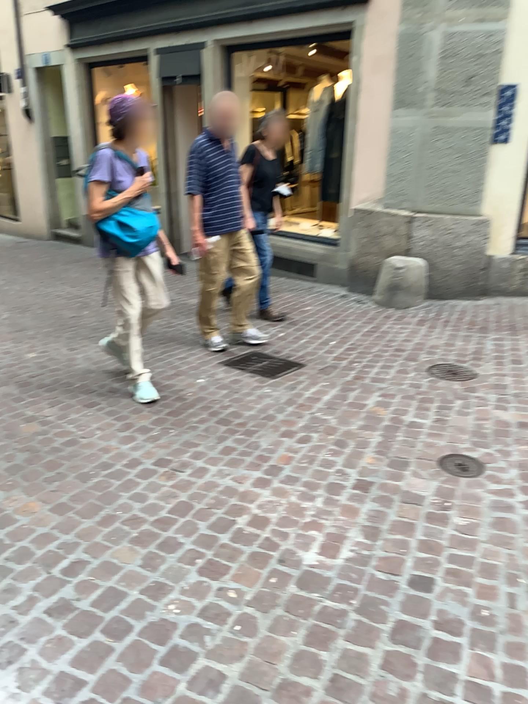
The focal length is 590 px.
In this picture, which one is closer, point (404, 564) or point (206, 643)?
point (206, 643)

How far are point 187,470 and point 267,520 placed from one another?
20.8 inches

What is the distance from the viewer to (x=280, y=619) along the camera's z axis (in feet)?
5.92

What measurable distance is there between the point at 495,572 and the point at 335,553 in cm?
54

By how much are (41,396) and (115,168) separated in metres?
1.44

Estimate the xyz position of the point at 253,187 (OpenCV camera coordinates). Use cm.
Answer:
(-8, -128, 478)

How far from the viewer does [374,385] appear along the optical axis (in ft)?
11.9

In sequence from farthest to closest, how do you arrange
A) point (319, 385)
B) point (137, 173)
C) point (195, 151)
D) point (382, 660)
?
point (195, 151) → point (319, 385) → point (137, 173) → point (382, 660)

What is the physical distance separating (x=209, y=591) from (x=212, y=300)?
259cm

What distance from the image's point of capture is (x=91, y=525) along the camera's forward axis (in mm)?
2283

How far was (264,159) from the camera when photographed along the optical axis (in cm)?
482

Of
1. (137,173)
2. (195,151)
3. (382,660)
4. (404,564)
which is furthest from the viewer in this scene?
(195,151)

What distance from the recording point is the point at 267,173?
482 centimetres

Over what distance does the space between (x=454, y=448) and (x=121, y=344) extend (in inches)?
75.1

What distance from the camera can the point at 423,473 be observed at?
8.61 ft

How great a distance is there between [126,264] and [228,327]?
1.56 m

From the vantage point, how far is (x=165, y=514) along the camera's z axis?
7.70 feet

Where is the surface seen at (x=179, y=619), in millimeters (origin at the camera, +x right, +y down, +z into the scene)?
(-259, 846, 1805)

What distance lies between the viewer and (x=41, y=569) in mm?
2037

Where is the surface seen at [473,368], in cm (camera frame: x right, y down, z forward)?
(136, 16, 380)

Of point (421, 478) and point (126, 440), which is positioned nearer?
point (421, 478)

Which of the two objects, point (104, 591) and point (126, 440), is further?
point (126, 440)

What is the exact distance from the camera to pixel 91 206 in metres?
3.17
